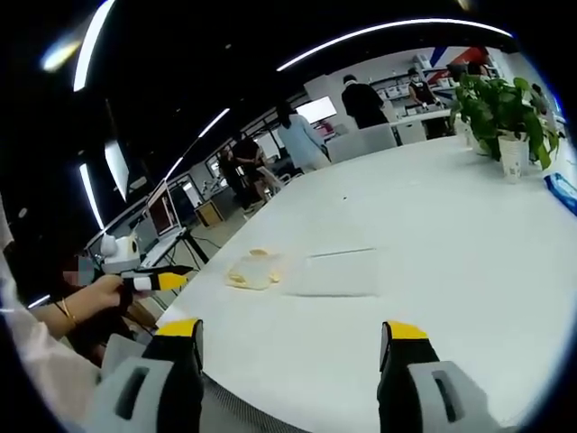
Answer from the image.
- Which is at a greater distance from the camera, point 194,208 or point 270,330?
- Point 194,208
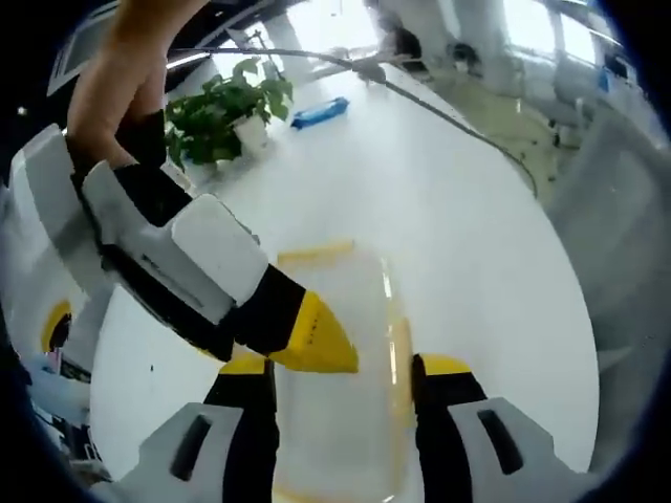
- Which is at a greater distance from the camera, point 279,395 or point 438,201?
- Point 438,201
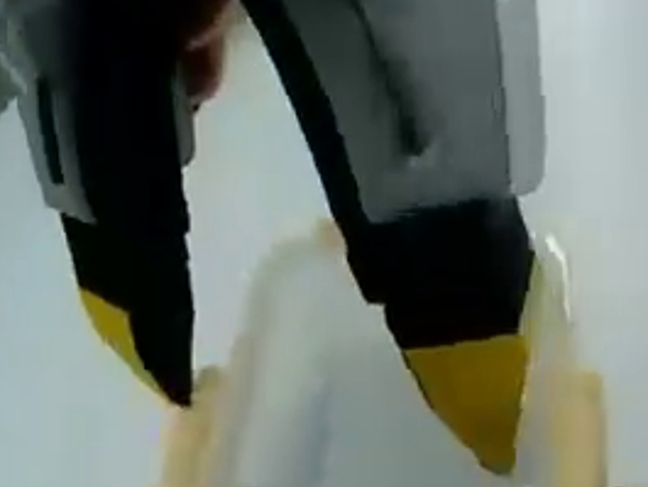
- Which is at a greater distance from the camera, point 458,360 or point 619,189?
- Point 619,189
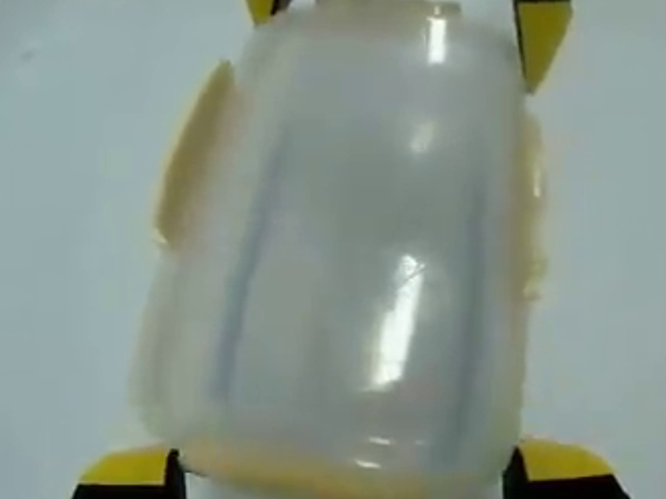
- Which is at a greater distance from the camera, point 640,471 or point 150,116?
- Point 150,116
